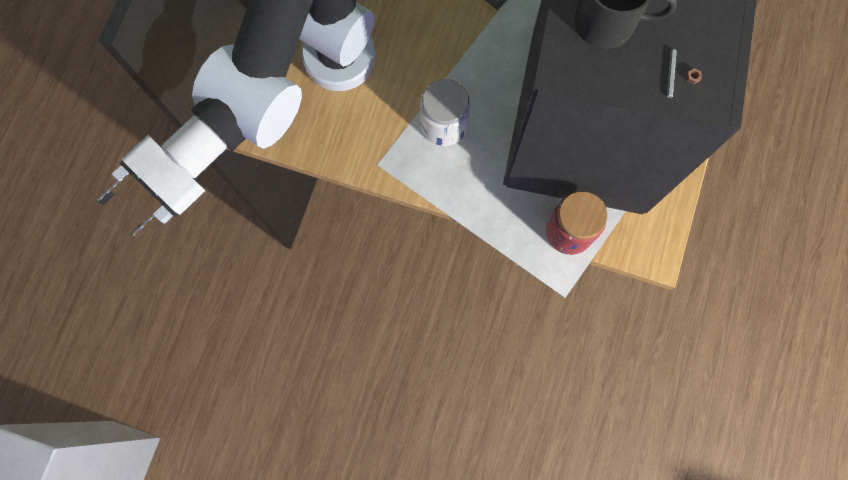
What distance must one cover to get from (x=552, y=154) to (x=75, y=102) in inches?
72.67

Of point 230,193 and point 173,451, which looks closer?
point 173,451

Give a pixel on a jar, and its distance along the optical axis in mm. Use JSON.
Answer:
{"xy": [576, 222], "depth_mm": 1176}

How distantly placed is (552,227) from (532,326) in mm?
1009

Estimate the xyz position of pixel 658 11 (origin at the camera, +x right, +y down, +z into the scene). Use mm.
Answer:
(303, -295, 946)

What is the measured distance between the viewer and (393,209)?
227.7 cm

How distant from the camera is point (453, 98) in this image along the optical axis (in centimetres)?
123.9

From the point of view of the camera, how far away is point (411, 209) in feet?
7.47

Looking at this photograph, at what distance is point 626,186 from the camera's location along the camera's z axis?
3.882 ft

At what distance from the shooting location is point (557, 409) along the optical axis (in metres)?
2.14

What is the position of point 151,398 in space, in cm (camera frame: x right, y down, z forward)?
(-80.1, 46.6, 215.4)

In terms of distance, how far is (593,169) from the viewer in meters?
1.14

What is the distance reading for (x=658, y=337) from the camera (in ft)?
7.15

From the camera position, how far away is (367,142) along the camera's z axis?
134.0 centimetres

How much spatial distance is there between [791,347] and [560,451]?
756 mm

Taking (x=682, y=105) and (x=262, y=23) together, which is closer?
(x=682, y=105)

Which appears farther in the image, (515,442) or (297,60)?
(515,442)

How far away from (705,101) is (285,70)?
0.56 m
